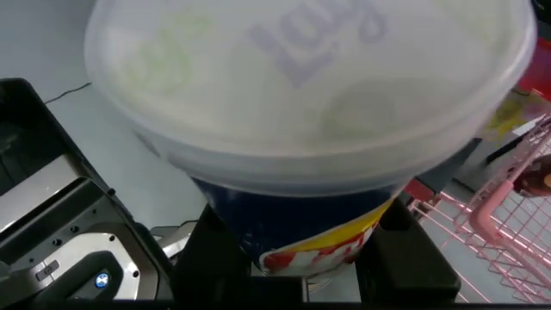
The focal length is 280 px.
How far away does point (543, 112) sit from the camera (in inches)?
19.57

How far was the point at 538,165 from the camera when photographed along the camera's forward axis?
0.428 meters

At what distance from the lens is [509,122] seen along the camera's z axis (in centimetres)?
54.4

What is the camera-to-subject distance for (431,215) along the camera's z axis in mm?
984

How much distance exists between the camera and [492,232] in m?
0.369
